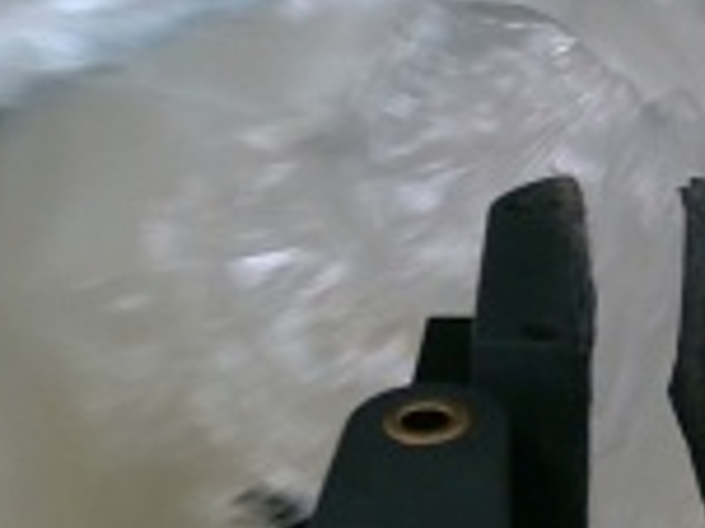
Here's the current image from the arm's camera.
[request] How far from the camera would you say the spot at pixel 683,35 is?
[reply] 8.3 inches.
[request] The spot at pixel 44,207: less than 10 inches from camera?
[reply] Yes.
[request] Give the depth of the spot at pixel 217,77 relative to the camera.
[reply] 8.5 inches.
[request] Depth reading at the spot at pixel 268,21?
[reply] 8.5 inches.
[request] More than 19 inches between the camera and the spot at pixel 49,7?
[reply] No.
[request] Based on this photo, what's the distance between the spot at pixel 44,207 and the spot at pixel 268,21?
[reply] 2.3 inches.
